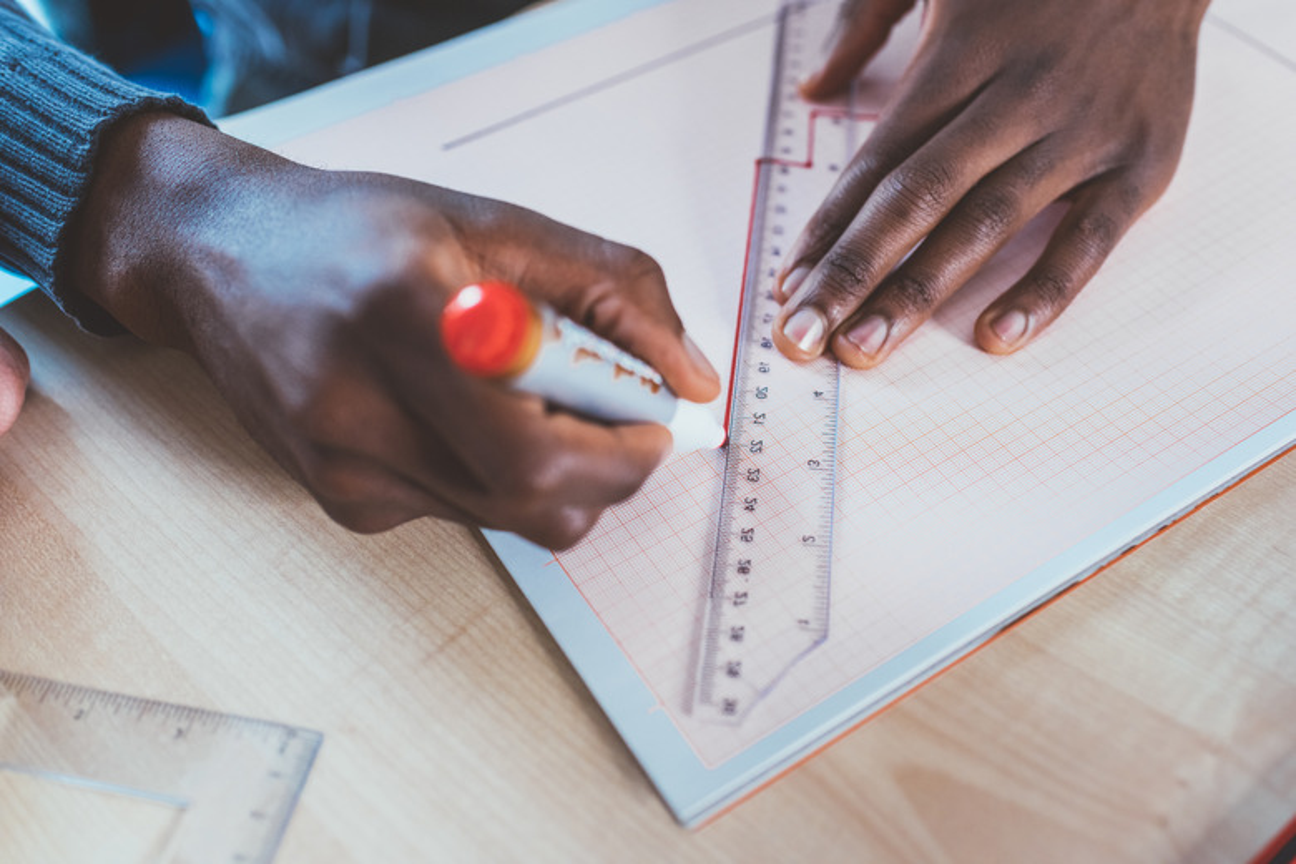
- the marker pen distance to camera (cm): 33.9
